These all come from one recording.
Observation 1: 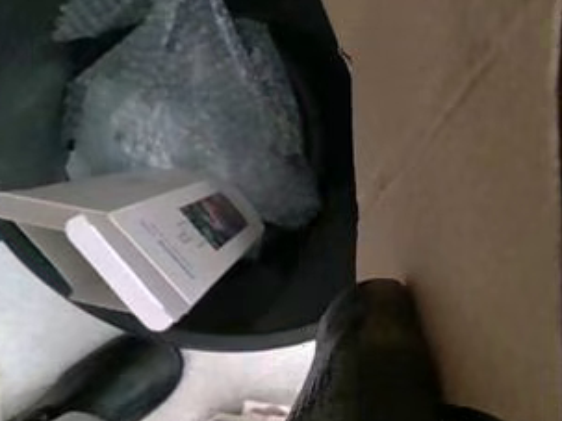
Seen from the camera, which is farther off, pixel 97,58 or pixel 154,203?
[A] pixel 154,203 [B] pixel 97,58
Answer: B
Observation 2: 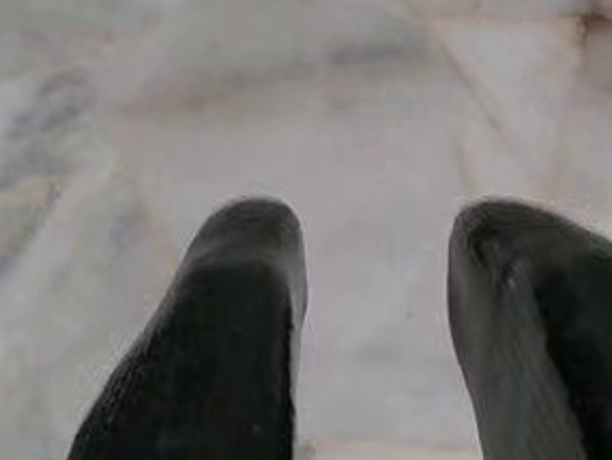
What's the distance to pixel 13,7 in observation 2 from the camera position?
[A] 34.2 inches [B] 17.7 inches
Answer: A
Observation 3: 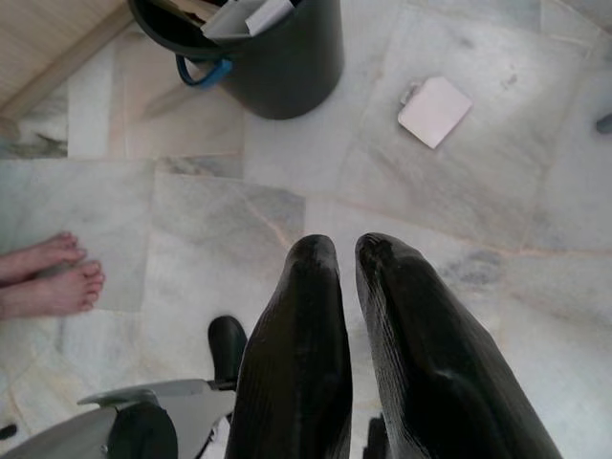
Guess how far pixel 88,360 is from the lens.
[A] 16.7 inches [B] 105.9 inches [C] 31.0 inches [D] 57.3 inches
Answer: C
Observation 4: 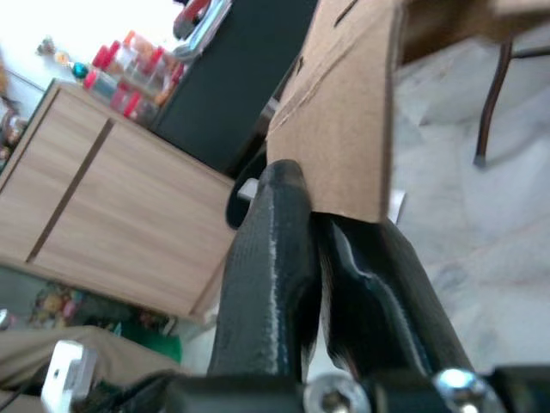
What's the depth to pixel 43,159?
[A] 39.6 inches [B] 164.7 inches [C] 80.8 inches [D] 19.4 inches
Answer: A
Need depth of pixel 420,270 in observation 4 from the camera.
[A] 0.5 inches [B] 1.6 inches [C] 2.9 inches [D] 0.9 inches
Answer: C
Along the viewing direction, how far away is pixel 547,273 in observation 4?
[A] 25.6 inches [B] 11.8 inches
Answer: A
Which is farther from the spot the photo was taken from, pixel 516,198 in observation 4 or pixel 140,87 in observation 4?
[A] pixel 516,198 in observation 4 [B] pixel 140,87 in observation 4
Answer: B
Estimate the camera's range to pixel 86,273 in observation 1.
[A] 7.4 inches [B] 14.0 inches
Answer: B
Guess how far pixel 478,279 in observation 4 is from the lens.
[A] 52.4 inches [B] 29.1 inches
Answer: B
